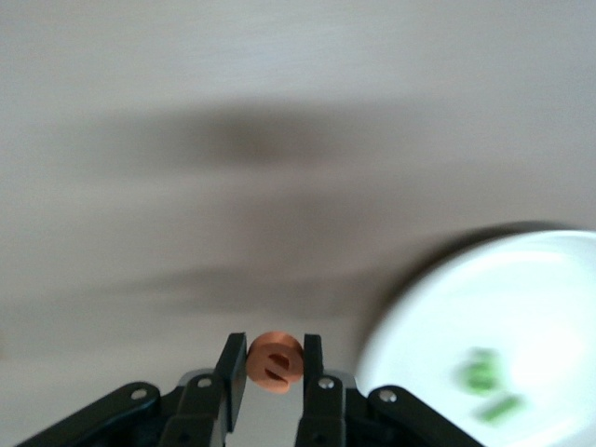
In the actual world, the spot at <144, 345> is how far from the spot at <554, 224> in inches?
Somewhere around 10.3in.
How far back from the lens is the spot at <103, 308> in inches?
About 8.5in.
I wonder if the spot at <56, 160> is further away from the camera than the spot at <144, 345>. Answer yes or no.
no
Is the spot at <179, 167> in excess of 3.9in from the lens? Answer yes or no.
yes
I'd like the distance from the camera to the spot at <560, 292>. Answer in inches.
I'd estimate 8.8in.
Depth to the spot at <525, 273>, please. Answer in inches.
Roughly 8.5in from the viewpoint.
